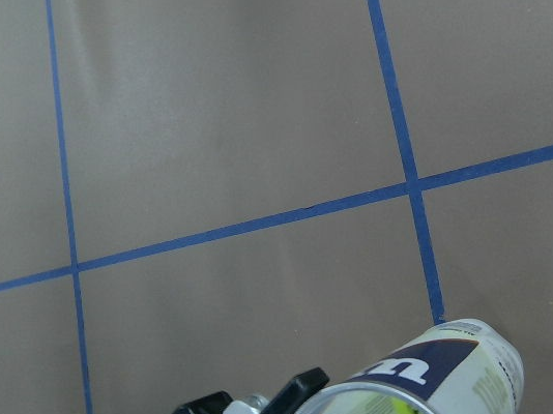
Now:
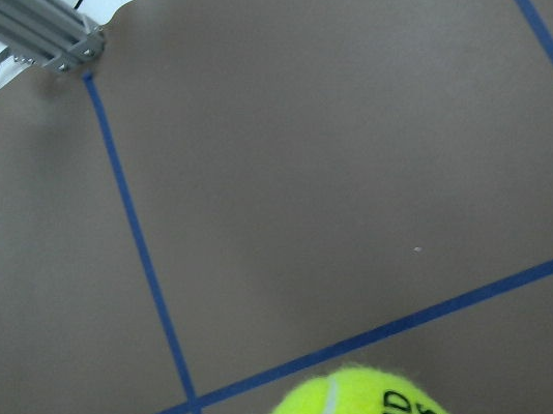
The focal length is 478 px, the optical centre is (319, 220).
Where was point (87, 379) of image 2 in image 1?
[295, 147]
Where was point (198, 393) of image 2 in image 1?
[425, 171]
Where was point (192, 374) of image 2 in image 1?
[420, 149]
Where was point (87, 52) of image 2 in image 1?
out of view
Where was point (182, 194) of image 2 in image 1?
out of view
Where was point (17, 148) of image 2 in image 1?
out of view
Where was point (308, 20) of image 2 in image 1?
out of view
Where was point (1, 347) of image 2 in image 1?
[203, 110]
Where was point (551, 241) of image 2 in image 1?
out of view
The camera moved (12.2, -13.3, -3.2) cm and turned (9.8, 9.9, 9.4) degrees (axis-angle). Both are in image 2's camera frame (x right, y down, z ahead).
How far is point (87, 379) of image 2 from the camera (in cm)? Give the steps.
In image 1: (295, 147)
Lens distortion: small
Corrected for the turn = (295, 147) rotated by (-9.8, -9.9, -9.4) degrees = (206, 240)
Parallax in y = 240 - 379 = -139 px
Pixels from centre = 240 - 220 = 20 px
Depth = (focal length × move down - pixels from centre × move ahead) / parallax = (478 × (-13.3) - 20 × (-3.2)) / (-139) = (-6357.4 - (-64)) / (-139) = -6293.4 / (-139) = 45.3 cm
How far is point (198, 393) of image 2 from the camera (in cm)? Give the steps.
In image 1: (425, 171)
Lens distortion: small
Corrected for the turn = (425, 171) rotated by (-9.8, -9.9, -9.4) degrees = (338, 243)
Parallax in y = 243 - 393 = -150 px
Pixels from centre = 243 - 220 = 23 px
Depth = (focal length × move down - pixels from centre × move ahead) / parallax = (478 × (-13.3) - 23 × (-3.2)) / (-150) = (-6357.4 - (-73.6)) / (-150) = -6283.8 / (-150) = 41.9 cm
